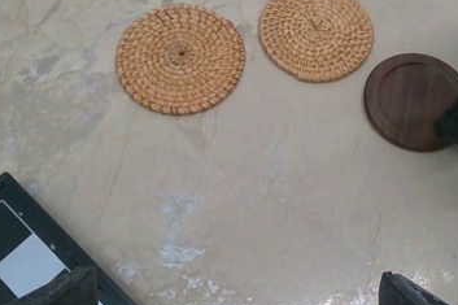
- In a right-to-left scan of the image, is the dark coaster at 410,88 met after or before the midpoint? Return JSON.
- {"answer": "before"}
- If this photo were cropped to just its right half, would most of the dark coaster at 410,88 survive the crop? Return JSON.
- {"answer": "yes"}
